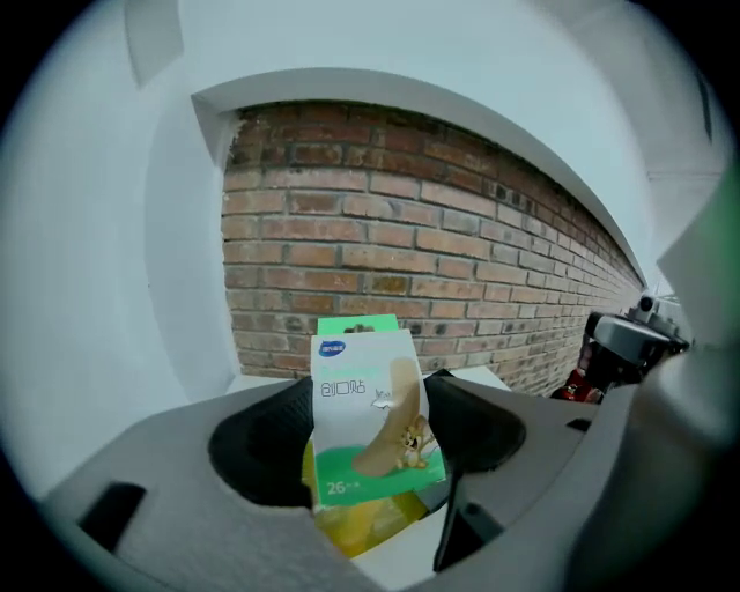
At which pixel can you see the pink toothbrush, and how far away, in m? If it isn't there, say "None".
None
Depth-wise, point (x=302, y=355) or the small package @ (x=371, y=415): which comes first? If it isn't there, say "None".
the small package @ (x=371, y=415)
